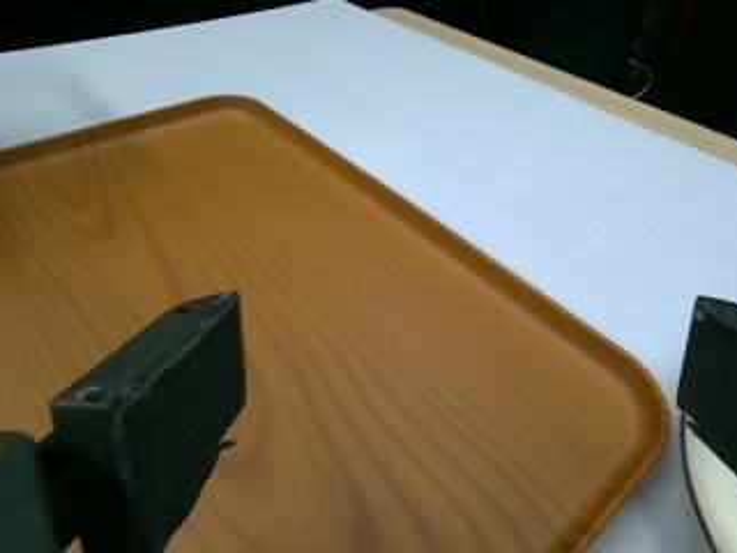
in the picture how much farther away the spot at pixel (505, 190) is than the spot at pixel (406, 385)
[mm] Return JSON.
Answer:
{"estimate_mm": 110}
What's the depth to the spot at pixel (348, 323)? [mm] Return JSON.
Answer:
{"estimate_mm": 239}
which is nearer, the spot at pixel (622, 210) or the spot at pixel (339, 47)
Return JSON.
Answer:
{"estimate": "spot at pixel (622, 210)"}
